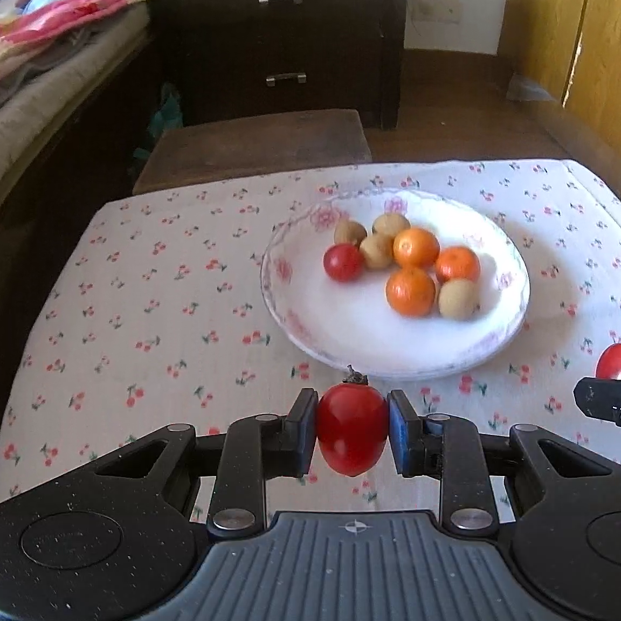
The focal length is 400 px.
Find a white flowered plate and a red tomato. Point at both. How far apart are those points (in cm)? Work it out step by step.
White flowered plate: pixel (303, 320), depth ≈ 26.2 cm
Red tomato: pixel (351, 436), depth ≈ 13.6 cm
Difference in the image plane ≈ 4.9 cm
Depth difference = 26.2 − 13.6 = 12.6 cm
Distance = √(difference in the image plane² + depth difference²) = √(4.9² + 12.6²) = 13.5 cm
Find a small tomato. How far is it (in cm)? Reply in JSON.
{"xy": [343, 262], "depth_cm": 28.2}
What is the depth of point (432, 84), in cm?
119.8
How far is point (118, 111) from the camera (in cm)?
52.5
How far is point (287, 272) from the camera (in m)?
0.284
